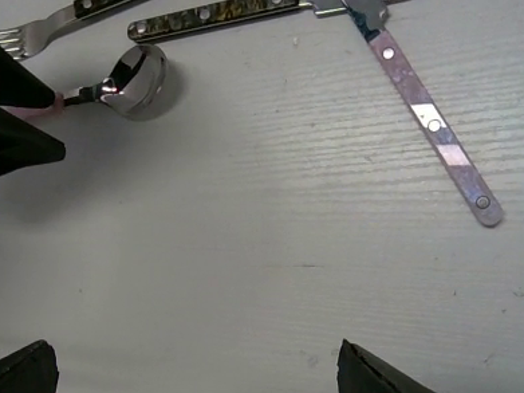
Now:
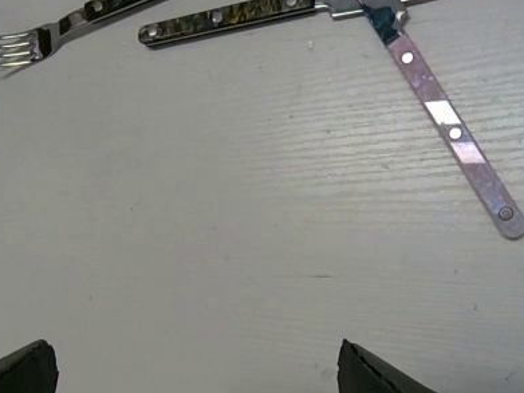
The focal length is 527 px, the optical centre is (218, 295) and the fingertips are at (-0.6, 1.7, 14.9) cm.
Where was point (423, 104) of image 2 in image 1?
[403, 98]
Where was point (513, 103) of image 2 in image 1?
[489, 97]
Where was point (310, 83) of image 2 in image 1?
[295, 79]
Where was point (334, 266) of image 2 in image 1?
[319, 255]
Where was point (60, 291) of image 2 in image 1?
[52, 287]
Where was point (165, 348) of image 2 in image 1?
[156, 340]
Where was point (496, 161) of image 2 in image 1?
[473, 152]
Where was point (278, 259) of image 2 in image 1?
[264, 250]
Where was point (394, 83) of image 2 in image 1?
[376, 78]
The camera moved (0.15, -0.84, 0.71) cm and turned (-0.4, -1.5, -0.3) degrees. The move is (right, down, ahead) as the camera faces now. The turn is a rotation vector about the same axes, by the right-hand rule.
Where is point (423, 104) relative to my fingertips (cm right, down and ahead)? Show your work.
Match in image 1: (403, 98)
Lens distortion: small
Corrected for the turn = (403, 98) rotated by (0.4, 1.5, 0.3) degrees = (420, 93)
Shift in y = 93 − 104 = -11 px
Pixels from centre = 93 − 295 = -202 px
Depth = (focal length × move down − pixels from centre × move ahead) / shift = (527 × (-0.84) − (-202) × 0.71) / (-11) = (-442.68 − (-143.42)) / (-11) = -299.26 / (-11) = 27.2 cm
Right of the camera = (x − centre x) × depth / focal length = (423 − 218) × 27.2 / 527 = 10.6 cm
Down from the camera = (y − centre y) × depth / focal length = (104 − 295) × 27.2 / 527 = -9.9 cm
From the fingertips = (right, down, depth) − fingertips = (10.6, -9.9, 27.2) − (-0.6, 1.7, 14.9) = (11.2, -11.6, 12.3) cm
Would the fingertips close on that exact spot? no
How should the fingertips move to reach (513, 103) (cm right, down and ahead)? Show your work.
Match in image 1: (489, 97)
Lens distortion: small
Corrected for the turn = (489, 97) rotated by (0.4, 1.5, 0.3) degrees = (509, 91)
Shift in y = 91 − 103 = -12 px
Pixels from centre = 91 − 295 = -204 px
Depth = (focal length × move down − pixels from centre × move ahead) / shift = (527 × (-0.84) − (-204) × 0.71) / (-12) = (-442.68 − (-144.84)) / (-12) = -297.84 / (-12) = 24.8 cm
Right of the camera ≈ 14.1 cm
Down from the camera ≈ -9.1 cm
From the fingertips = (right, down, depth) − fingertips = (14.1, -9.1, 24.8) − (-0.6, 1.7, 14.9) = (14.7, -10.8, 9.9) cm
Would the fingertips close on that exact spot? no
